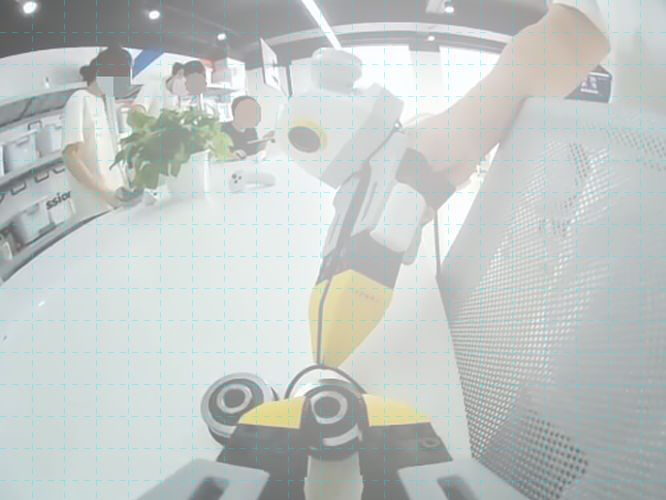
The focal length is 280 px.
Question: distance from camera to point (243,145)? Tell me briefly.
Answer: 1946 mm.

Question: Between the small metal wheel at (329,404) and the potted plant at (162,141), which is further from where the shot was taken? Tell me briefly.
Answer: That's the potted plant.

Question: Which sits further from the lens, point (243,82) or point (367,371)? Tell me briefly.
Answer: The farther one is point (243,82).

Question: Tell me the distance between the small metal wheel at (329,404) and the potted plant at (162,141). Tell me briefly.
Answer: It comes to 767 mm.

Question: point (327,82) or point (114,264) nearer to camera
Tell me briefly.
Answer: Looks like point (327,82).

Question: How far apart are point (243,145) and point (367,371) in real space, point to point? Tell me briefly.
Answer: About 2111 mm.

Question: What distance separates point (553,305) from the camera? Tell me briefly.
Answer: Maybe 123 mm.

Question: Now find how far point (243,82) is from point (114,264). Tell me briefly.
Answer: Just about 4873 mm.

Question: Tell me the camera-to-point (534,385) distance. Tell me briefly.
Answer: Point (534,385) sits about 112 mm away.

